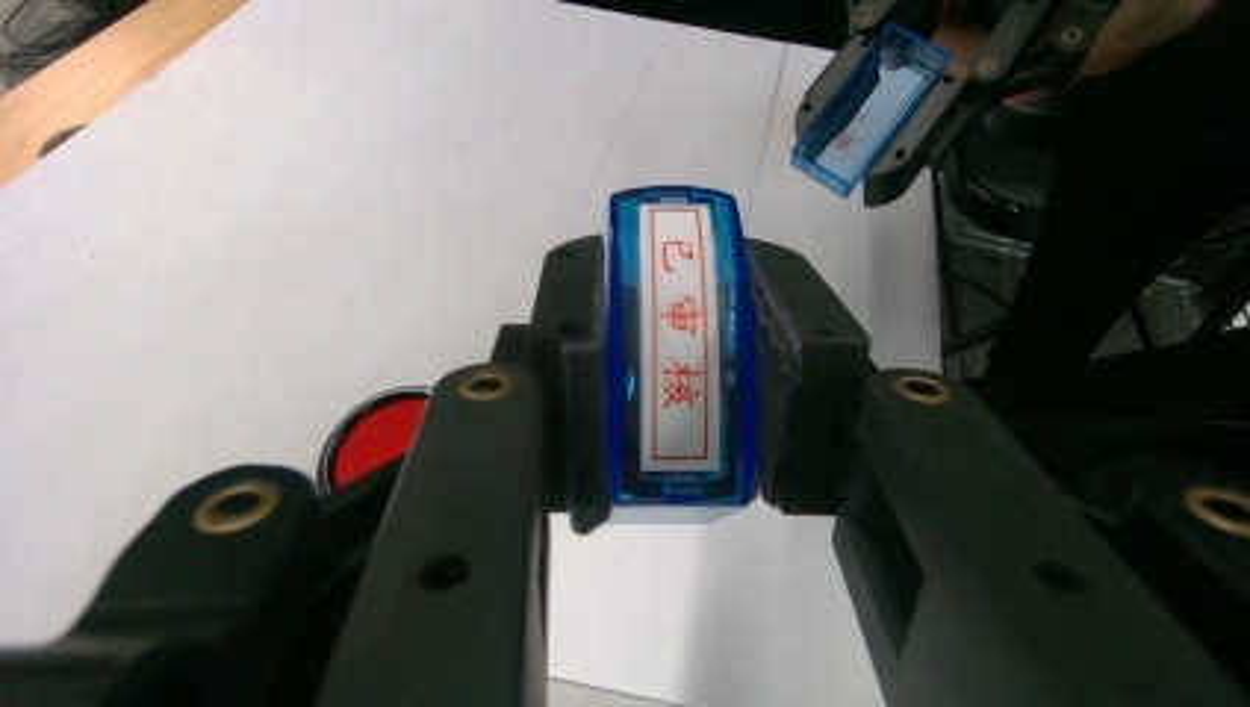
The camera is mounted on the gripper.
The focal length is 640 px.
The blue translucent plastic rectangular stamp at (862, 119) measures 2.1 cm across.
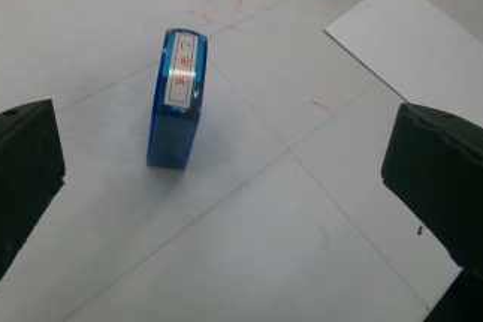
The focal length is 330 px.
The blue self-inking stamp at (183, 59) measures 1.8 cm across.
